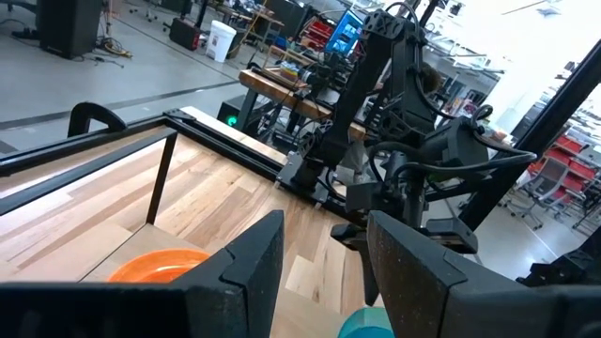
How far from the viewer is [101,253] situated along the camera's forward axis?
1.236ft

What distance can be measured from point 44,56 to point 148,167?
3.272 meters

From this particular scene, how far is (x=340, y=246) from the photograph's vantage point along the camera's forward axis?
2.070ft

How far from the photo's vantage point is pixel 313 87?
191.0 cm

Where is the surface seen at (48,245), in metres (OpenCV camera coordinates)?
(-0.301, 0.088, 0.356)

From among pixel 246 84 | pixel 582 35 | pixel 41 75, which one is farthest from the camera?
pixel 582 35

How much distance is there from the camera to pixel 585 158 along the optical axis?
422.4 centimetres

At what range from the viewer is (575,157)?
4.277 metres

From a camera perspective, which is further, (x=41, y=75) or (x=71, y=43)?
(x=71, y=43)

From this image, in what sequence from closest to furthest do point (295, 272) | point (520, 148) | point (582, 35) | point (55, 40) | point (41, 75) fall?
point (295, 272)
point (520, 148)
point (41, 75)
point (55, 40)
point (582, 35)

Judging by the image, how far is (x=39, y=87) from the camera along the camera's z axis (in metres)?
2.323

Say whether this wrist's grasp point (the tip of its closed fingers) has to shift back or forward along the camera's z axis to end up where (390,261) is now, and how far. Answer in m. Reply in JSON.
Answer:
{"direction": "back", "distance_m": 0.025}

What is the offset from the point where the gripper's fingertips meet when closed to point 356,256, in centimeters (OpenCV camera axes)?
(10.0, 15.6, 51.3)

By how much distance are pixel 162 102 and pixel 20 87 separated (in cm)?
109.7

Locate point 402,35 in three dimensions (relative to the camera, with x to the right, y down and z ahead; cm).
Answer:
(17.1, -23.4, 51.8)

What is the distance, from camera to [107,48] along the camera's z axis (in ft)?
11.804

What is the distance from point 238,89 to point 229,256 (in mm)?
4956

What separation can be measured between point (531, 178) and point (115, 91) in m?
5.629

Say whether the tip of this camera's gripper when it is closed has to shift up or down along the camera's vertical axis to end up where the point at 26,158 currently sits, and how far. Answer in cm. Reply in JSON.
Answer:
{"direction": "up", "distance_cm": 3.8}

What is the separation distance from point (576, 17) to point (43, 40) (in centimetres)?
613.5

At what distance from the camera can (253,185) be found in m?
0.688

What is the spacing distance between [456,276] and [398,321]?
1.08 inches

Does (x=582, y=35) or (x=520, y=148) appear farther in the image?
(x=582, y=35)

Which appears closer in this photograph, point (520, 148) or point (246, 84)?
point (520, 148)

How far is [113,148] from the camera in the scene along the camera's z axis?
57.3 cm

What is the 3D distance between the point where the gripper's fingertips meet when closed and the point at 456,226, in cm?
25.7

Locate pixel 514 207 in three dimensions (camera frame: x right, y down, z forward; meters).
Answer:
(3.404, 0.586, 4.843)
